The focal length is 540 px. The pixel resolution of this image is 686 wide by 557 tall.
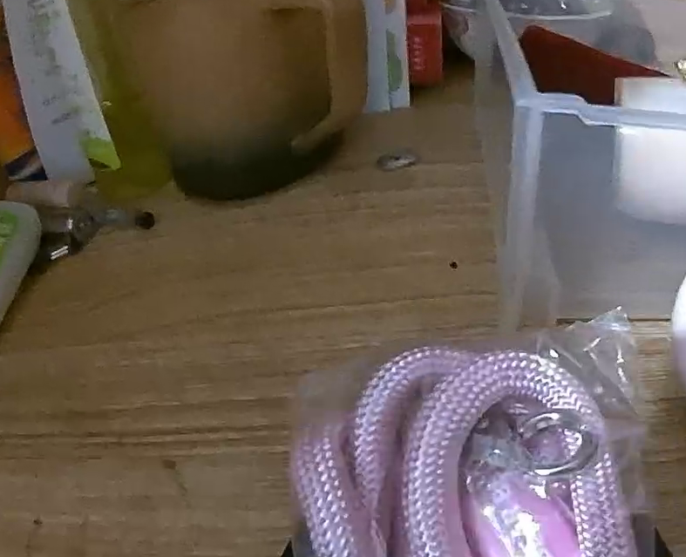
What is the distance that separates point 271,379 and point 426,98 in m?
0.200

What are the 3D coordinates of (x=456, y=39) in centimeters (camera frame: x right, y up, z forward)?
(5.8, 14.5, 29.4)

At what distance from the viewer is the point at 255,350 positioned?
17.2cm

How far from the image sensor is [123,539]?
130mm

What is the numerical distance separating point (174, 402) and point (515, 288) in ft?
0.360

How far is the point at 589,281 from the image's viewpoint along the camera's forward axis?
0.142 m

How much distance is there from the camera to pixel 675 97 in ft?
0.465

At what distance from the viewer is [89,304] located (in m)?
0.212

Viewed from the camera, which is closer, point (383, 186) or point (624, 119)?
point (624, 119)

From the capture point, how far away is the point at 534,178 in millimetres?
117

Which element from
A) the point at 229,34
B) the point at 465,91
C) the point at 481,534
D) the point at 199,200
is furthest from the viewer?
the point at 465,91

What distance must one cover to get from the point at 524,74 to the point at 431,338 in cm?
8.3

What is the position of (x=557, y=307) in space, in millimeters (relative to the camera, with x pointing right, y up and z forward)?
(63, -8, 151)

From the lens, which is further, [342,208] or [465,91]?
[465,91]

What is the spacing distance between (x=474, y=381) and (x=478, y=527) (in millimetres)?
31

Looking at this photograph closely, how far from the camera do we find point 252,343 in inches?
6.89

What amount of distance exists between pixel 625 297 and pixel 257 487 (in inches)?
4.73

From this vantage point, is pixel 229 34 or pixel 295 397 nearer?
pixel 295 397

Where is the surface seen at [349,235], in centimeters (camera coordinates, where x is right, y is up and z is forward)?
(0.2, 1.6, 20.8)

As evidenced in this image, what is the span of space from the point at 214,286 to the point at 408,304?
0.075 m

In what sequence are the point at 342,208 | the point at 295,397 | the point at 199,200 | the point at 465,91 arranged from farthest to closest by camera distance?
the point at 465,91 > the point at 199,200 > the point at 342,208 > the point at 295,397

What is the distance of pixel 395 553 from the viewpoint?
9.1cm

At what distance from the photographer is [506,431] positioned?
0.343 feet
